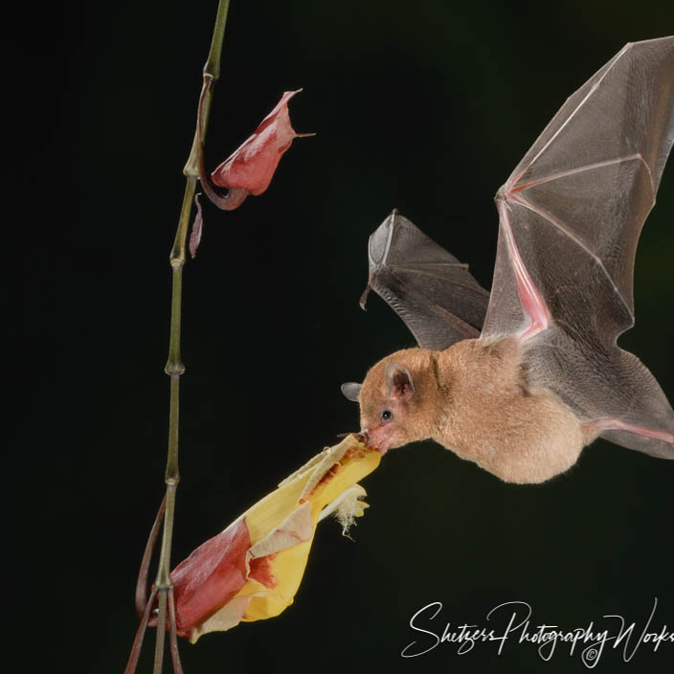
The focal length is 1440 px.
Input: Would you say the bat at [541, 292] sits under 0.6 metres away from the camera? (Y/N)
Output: Y
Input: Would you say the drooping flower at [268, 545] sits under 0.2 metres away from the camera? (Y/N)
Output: N
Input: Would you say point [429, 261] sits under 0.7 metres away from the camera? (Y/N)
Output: Y
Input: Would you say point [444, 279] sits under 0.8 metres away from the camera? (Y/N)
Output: Y
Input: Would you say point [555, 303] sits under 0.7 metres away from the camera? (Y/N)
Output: Y
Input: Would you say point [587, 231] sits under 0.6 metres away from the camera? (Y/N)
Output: Y
